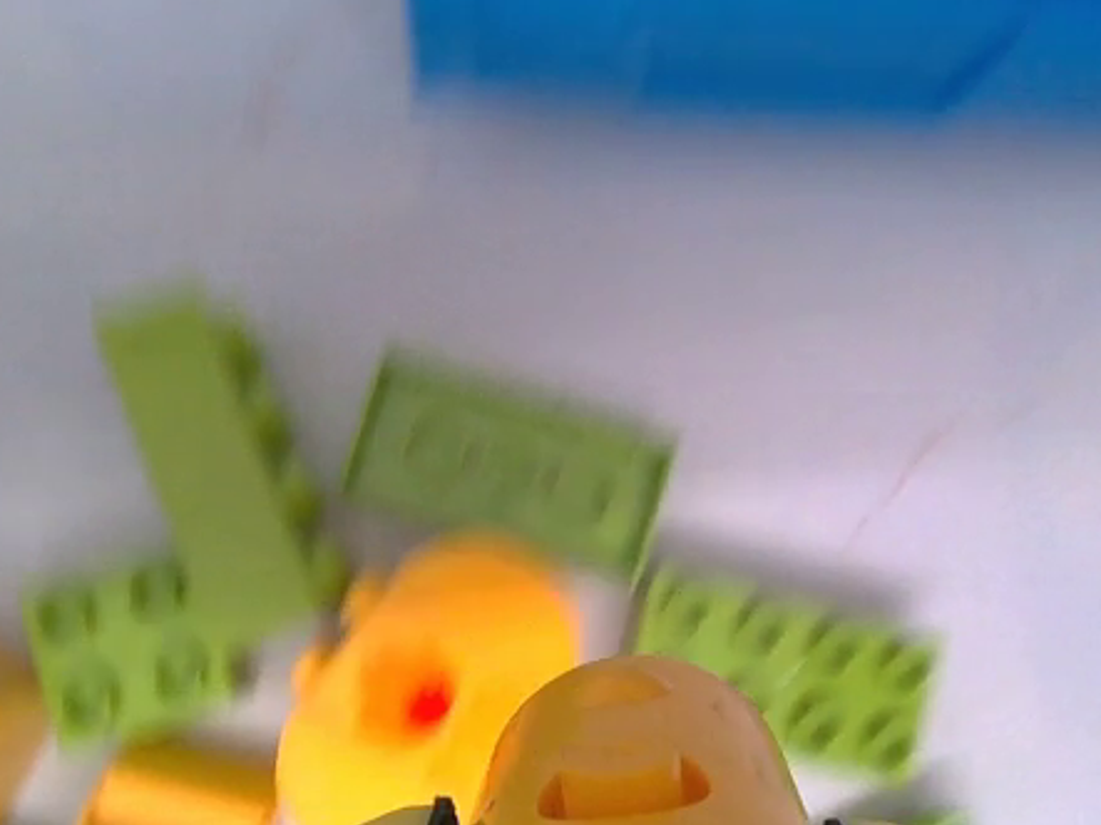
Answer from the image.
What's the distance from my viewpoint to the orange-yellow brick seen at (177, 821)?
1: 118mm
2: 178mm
2: 178mm

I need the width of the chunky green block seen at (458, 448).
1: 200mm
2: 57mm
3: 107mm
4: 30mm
4: 30mm

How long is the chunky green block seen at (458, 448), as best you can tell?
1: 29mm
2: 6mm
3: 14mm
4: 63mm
4: 63mm

